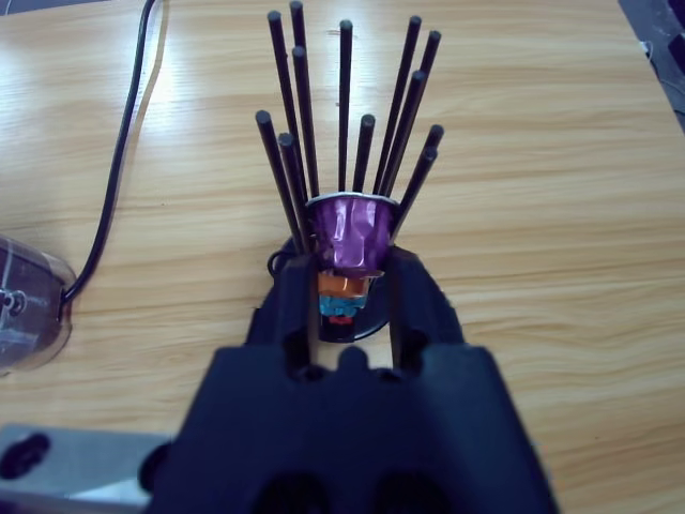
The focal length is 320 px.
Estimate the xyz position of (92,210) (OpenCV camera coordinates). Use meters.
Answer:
(-0.230, -0.055, 0.279)

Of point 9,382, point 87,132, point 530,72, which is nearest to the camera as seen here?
point 9,382

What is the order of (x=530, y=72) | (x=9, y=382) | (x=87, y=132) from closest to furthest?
(x=9, y=382) → (x=87, y=132) → (x=530, y=72)

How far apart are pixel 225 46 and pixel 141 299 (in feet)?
0.915

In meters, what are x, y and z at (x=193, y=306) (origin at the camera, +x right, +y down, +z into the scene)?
(-0.130, 0.028, 0.260)

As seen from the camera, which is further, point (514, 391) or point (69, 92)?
point (69, 92)

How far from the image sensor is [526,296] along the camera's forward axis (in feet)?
0.914

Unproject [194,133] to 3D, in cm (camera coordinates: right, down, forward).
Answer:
(-15.2, -13.4, 30.6)

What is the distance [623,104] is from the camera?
34.8cm

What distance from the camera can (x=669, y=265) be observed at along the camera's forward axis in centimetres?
29.5

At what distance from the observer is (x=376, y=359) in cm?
25.3

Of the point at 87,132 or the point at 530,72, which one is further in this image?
the point at 530,72

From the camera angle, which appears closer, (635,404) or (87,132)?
(635,404)

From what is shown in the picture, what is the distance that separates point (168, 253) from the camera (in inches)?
10.70

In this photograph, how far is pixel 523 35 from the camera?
368mm

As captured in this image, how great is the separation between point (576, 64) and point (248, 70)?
0.370 m

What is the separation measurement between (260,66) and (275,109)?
0.192ft

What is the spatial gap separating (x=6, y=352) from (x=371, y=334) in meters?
0.252

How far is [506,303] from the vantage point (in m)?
0.276

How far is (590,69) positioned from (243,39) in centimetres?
39.5

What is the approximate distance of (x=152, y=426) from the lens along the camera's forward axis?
233mm

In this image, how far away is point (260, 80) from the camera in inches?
12.94

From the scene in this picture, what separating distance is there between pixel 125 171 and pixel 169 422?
0.224 m
